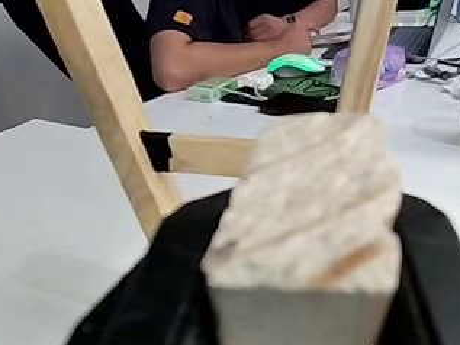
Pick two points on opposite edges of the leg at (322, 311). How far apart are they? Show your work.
True span ~ 2.4 cm
Opposite edges: (214, 309), (385, 313)
Apparent span = sqrt((385 - 214)**2 + (313 - 309)**2) = 171 px
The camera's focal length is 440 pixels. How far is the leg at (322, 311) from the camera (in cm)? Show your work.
Distance = focal length * true span / apparent span = 440 * 2.4 / 171 = 6.2 cm
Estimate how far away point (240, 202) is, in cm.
7.0
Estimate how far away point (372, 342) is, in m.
0.066
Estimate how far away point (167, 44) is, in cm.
85.6
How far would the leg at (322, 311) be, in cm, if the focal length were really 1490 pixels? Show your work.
Distance = focal length * true span / apparent span = 1490 * 2.4 / 171 = 20.9 cm
